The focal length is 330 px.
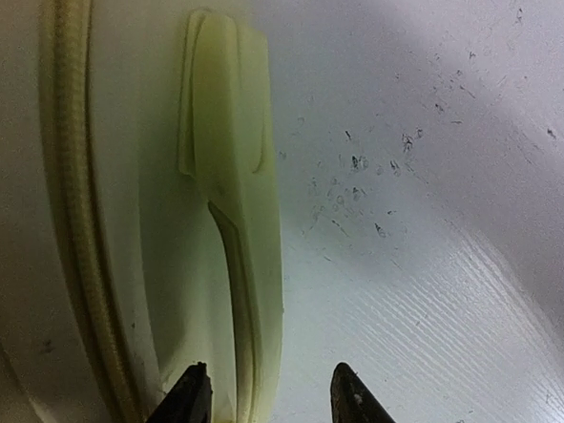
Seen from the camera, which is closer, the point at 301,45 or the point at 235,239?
the point at 235,239

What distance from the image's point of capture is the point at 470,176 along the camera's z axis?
12.9cm

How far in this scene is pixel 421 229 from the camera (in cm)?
14.4

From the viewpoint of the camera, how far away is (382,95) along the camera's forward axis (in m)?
0.14

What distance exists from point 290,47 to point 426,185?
0.09 metres

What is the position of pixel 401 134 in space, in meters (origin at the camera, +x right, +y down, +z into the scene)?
(0.053, -0.034, 0.136)

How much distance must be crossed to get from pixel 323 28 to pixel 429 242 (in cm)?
11.1

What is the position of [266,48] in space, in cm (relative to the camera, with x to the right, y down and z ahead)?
(-0.7, -7.9, 14.5)

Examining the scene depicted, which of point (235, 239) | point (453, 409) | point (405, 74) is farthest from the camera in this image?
point (453, 409)

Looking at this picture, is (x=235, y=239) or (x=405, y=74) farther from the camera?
(x=405, y=74)

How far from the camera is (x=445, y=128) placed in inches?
5.03

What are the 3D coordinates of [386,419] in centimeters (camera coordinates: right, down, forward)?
(2.4, 4.7, 6.1)

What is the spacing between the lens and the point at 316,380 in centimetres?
19.5

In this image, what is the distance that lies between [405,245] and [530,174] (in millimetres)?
69

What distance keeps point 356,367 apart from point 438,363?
50mm

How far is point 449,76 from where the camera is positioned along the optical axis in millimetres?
120

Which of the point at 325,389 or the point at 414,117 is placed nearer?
the point at 414,117

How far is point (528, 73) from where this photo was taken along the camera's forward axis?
0.10 meters

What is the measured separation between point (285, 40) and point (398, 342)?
16.7 cm

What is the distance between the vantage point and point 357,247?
15.9cm

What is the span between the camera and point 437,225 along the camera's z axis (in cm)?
14.1

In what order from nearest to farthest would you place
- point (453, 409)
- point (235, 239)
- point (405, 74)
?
point (235, 239) < point (405, 74) < point (453, 409)

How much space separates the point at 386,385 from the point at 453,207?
4.54 inches
